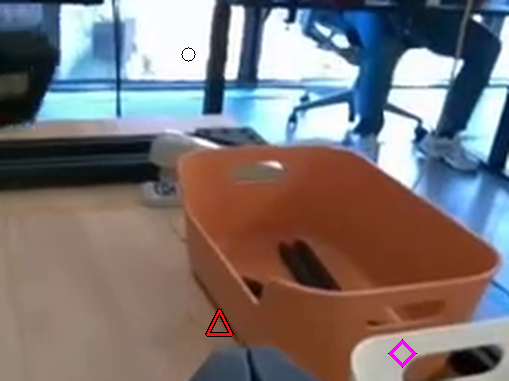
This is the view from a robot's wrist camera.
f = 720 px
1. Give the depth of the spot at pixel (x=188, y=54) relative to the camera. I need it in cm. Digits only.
362.3
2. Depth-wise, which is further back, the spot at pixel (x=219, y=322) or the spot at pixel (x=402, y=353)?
spot at pixel (x=219, y=322)
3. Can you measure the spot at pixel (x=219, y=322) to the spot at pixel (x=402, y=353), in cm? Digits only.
16.0
